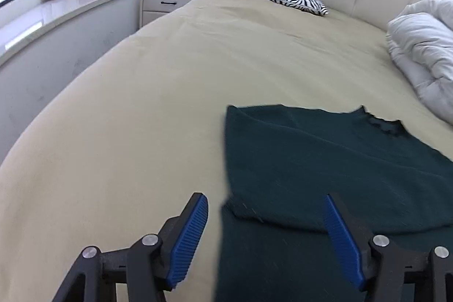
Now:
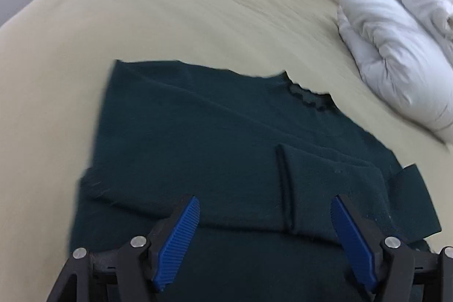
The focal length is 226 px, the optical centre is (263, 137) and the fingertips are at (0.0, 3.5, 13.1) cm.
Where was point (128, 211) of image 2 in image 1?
[274, 226]
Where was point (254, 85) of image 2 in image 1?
[341, 120]
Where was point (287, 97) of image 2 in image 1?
[368, 128]
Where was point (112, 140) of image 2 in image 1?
[246, 171]
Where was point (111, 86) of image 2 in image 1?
[231, 128]
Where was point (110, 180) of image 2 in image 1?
[254, 203]
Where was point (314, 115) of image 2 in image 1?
[392, 140]
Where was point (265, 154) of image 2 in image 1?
[363, 175]
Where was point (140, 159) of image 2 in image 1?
[274, 186]
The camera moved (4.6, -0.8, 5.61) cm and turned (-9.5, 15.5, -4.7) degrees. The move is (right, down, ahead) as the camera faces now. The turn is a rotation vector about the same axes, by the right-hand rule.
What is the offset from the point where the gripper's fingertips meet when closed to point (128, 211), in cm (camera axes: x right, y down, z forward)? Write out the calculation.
In image 1: (274, 226)
Lens distortion: too large to triangulate
Estimated depth ~ 13.0 cm
Right of the camera ~ -9.4 cm
Down from the camera ~ 5.1 cm
Offset = (right, down, depth) - fingertips = (-9.4, 5.1, 13.0) - (0.0, 3.5, 13.1) = (-9.4, 1.6, -0.1) cm
Between the fingers? no
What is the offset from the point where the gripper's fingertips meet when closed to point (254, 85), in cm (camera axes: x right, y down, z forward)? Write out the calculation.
In image 1: (341, 120)
Lens distortion: too large to triangulate
Estimated depth ~ 29.2 cm
Right of the camera ~ -1.3 cm
Down from the camera ~ -6.9 cm
Offset = (right, down, depth) - fingertips = (-1.3, -6.9, 29.2) - (0.0, 3.5, 13.1) = (-1.3, -10.4, 16.1) cm
Between the fingers? no
